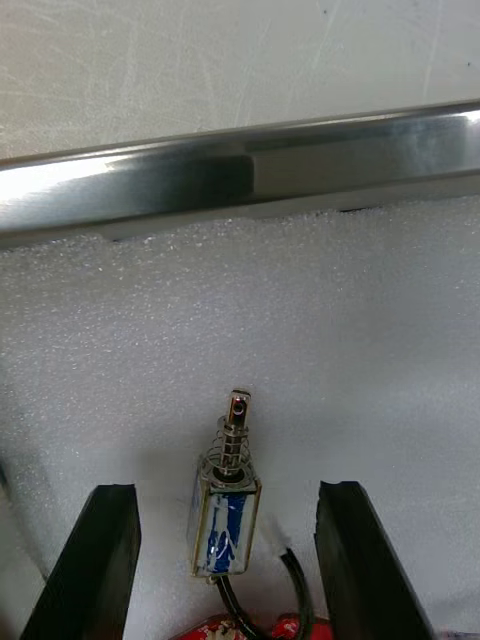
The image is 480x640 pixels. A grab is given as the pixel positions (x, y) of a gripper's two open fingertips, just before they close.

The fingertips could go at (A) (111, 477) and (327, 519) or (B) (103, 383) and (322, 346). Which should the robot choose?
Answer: A

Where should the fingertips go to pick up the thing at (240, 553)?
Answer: [[155, 490], [290, 496]]

